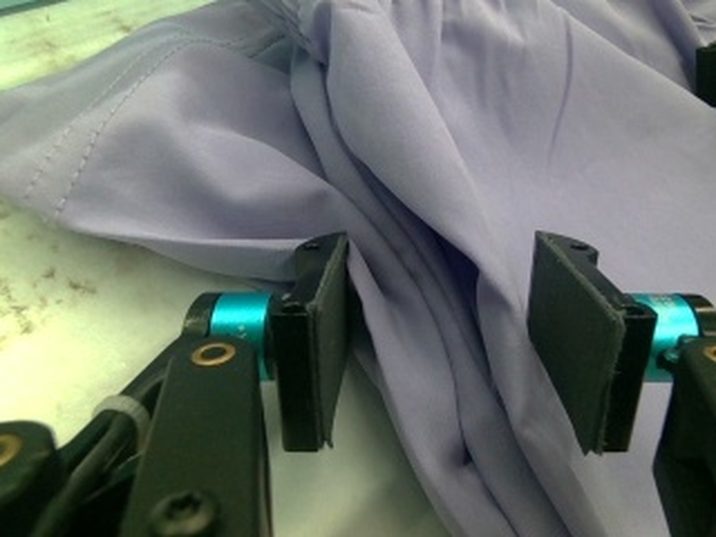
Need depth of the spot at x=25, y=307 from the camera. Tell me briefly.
In camera coordinates, the spot at x=25, y=307 has a depth of 10.0 cm.
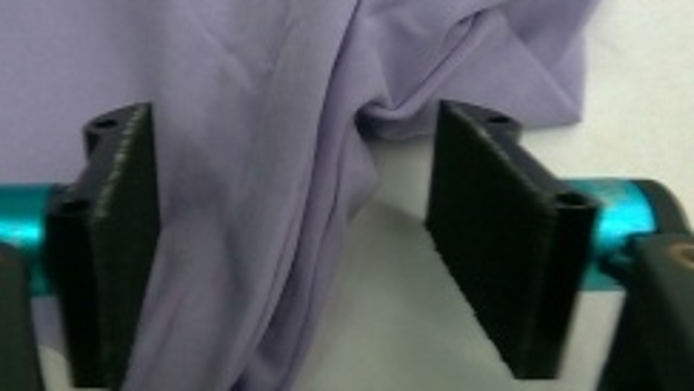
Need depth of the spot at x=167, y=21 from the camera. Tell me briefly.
In camera coordinates, the spot at x=167, y=21 has a depth of 11.7 cm.
